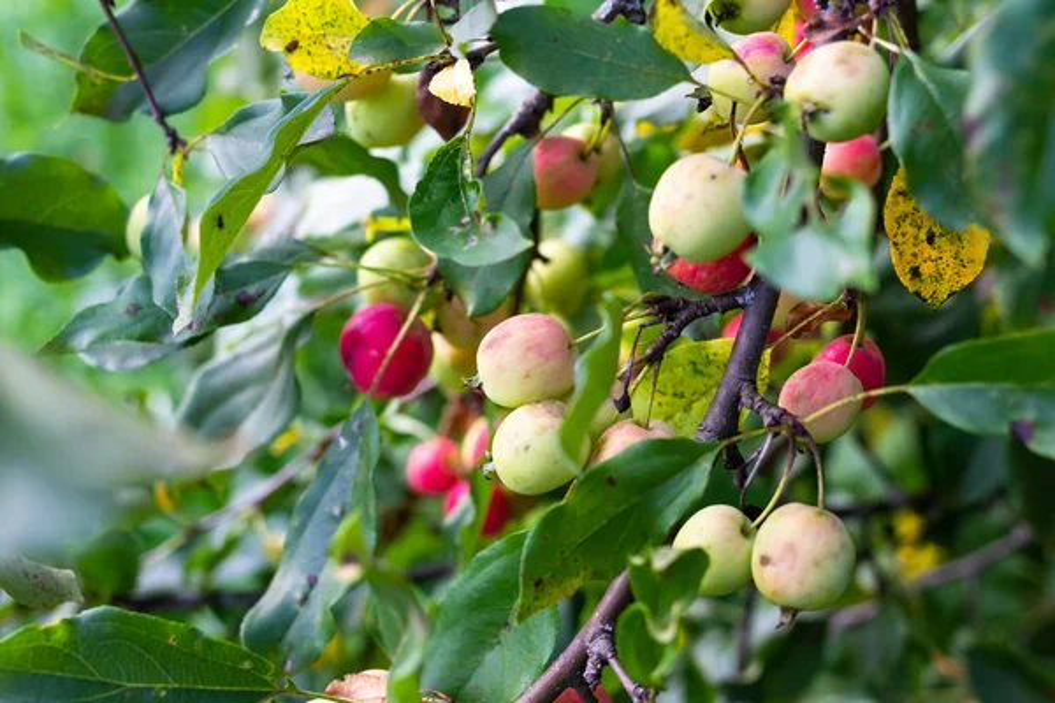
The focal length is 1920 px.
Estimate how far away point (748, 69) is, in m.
0.53
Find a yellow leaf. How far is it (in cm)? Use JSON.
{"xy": [931, 248], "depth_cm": 55.4}
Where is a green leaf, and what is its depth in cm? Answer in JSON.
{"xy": [308, 549], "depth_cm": 66.7}
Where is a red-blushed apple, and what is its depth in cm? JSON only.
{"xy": [802, 558], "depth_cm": 50.8}
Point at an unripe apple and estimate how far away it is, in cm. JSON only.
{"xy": [700, 208], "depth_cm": 50.9}
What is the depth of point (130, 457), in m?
0.38
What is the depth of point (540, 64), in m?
0.54
